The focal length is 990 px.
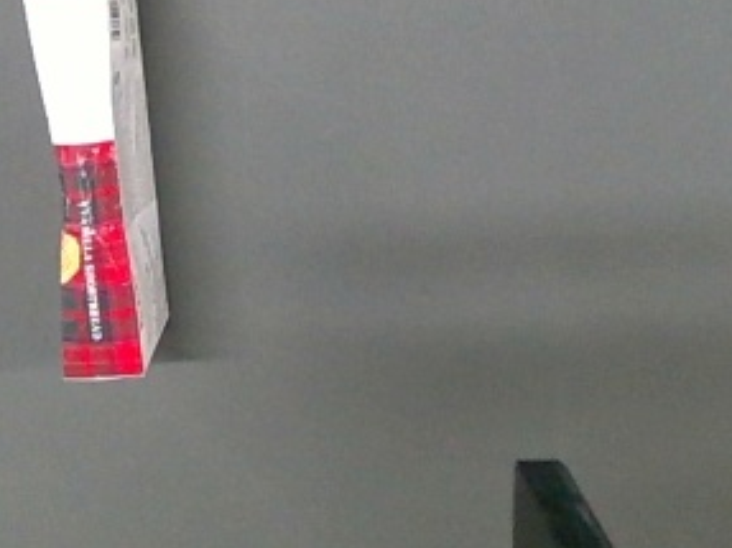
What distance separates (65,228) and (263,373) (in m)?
0.144

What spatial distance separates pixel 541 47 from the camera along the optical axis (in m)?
0.522

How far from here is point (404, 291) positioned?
21.95 inches

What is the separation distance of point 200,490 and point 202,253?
143mm

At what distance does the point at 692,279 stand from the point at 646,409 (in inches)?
3.18

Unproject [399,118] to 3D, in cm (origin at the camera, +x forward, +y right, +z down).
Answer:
(52.8, 1.7, -8.4)

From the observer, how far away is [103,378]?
0.548 meters

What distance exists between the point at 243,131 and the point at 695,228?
25.3 centimetres

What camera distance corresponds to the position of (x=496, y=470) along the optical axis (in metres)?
0.616

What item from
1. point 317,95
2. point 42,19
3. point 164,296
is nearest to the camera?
point 42,19

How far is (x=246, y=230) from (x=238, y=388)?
93mm

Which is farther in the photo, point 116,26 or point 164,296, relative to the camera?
point 164,296

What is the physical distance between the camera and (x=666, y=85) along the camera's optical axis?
0.532 meters

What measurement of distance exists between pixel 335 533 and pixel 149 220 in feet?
0.734

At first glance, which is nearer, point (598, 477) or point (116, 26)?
point (116, 26)

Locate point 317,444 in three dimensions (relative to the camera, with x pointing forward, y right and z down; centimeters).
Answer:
(58.3, -2.9, 9.7)

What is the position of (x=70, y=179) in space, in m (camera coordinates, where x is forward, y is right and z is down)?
(0.466, -0.143, -0.045)

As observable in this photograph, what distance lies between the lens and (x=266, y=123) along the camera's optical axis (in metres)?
0.522

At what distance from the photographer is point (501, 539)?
2.105ft

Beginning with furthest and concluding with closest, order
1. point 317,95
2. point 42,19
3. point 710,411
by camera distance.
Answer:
1. point 710,411
2. point 317,95
3. point 42,19

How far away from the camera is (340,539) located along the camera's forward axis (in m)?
0.603

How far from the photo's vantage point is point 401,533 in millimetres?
606

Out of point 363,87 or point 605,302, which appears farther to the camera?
point 605,302
